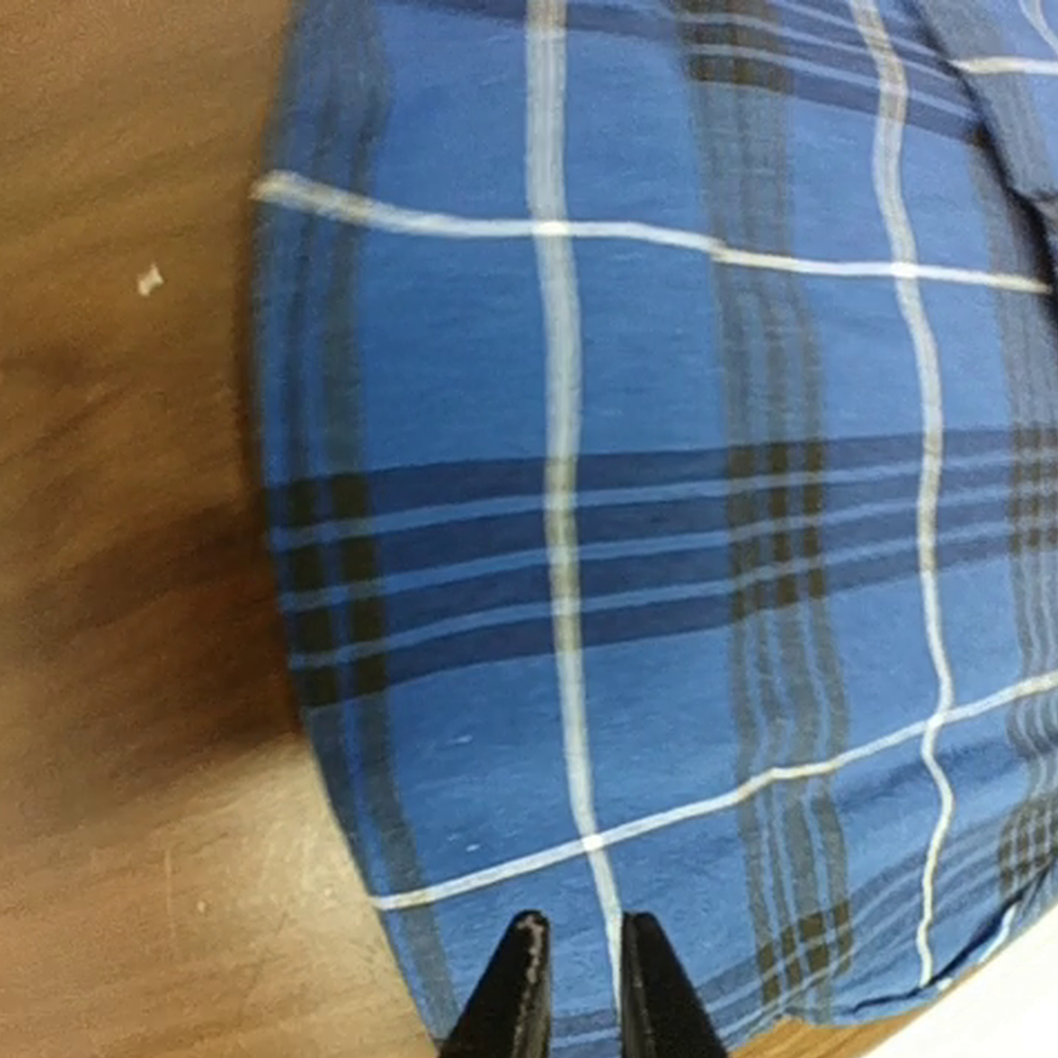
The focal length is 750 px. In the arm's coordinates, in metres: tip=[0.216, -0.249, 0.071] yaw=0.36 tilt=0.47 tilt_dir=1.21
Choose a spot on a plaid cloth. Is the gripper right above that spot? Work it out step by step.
Plaid cloth: at (753, 368)
Going straight down, the gripper lands at: (495, 789)
Offset right in the image ~ 0.058 m
Offset up in the image ~ 0.089 m
Image right, in the arm's axes = (cos(yaw), sin(yaw)) = (cos(0.36), sin(0.36)) = (0.936, 0.352)
Image up, in the arm's axes = (-sin(yaw), cos(yaw)) = (-0.352, 0.936)
Move = offset right * image right + offset up * image up = 0.058 * (0.936, 0.352) + 0.089 * (-0.352, 0.936) = (0.023, 0.104) m
Goal = tip + move = (0.216, -0.249) + (0.023, 0.104) = (0.239, -0.145) m
Length of the move = sqrt(0.023**2 + 0.104**2) = 0.107 m
Lined up (within 0.02 m)? 0.107 >= 0.02, so no
